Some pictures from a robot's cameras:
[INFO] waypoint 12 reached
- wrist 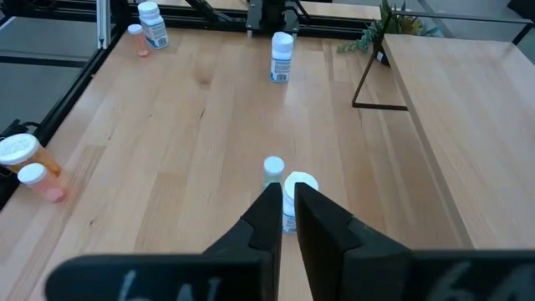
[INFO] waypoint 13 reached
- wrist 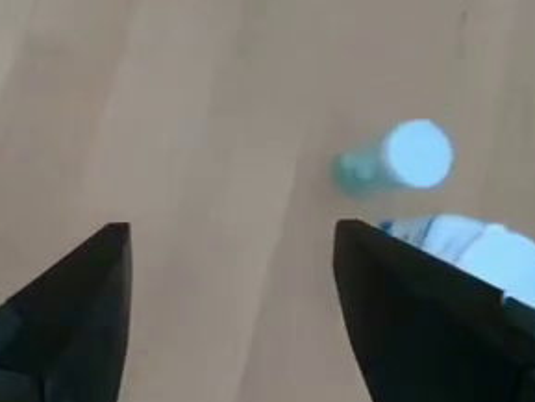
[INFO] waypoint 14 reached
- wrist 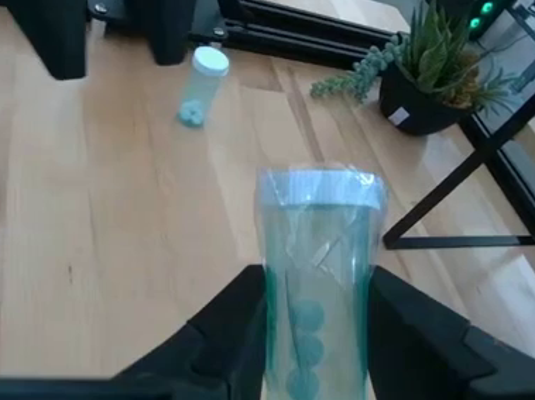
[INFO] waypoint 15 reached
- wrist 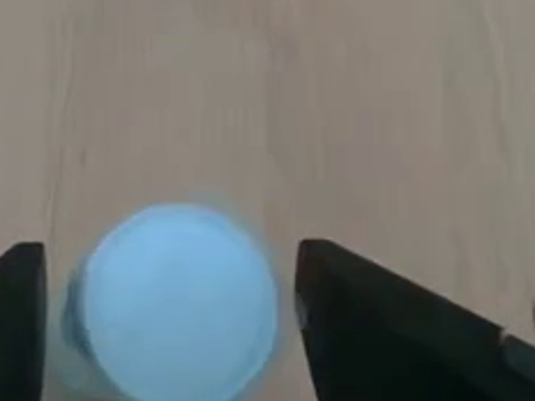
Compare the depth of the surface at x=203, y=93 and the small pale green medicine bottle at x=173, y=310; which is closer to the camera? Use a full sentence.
Measured from the camera, the closer of the surface at x=203, y=93 and the small pale green medicine bottle at x=173, y=310 is the small pale green medicine bottle at x=173, y=310.
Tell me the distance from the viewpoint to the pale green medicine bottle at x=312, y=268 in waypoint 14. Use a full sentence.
The z-distance from the camera to the pale green medicine bottle at x=312, y=268 in waypoint 14 is 8.7 centimetres.
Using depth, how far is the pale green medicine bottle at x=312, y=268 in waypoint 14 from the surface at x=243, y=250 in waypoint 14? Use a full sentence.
The pale green medicine bottle at x=312, y=268 in waypoint 14 and the surface at x=243, y=250 in waypoint 14 are 23.7 centimetres apart.
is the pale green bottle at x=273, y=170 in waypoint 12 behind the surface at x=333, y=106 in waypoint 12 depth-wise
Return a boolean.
false
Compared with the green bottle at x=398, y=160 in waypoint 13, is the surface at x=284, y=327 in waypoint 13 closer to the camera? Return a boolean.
false
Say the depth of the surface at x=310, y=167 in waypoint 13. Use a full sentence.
From the look of it, the surface at x=310, y=167 in waypoint 13 is 29.3 centimetres from the camera.
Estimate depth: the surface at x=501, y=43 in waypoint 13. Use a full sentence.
The camera sees the surface at x=501, y=43 in waypoint 13 at a depth of 32.5 centimetres.
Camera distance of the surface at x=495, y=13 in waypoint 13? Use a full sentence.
The surface at x=495, y=13 in waypoint 13 appears at a camera distance of 32.6 centimetres.
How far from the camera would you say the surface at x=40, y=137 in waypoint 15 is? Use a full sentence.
The camera is separated from the surface at x=40, y=137 in waypoint 15 by 15.6 centimetres.
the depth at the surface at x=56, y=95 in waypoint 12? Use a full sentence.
The surface at x=56, y=95 in waypoint 12 appears at a camera distance of 55.9 centimetres.
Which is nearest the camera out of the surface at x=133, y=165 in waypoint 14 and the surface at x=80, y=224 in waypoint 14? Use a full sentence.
Depth-wise, of the surface at x=133, y=165 in waypoint 14 and the surface at x=80, y=224 in waypoint 14, the nearer is the surface at x=80, y=224 in waypoint 14.
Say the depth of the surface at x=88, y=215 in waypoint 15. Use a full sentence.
Along the camera's viewing axis, the surface at x=88, y=215 in waypoint 15 is 15.5 centimetres out.
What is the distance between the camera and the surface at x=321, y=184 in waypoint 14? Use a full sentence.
The surface at x=321, y=184 in waypoint 14 has a depth from the camera of 8.7 centimetres.
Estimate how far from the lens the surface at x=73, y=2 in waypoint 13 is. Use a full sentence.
The surface at x=73, y=2 in waypoint 13 is at a depth of 26.9 centimetres.
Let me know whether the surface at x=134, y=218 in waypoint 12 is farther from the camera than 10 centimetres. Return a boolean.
true
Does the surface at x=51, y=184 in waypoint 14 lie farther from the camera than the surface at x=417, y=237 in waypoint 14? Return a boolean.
false
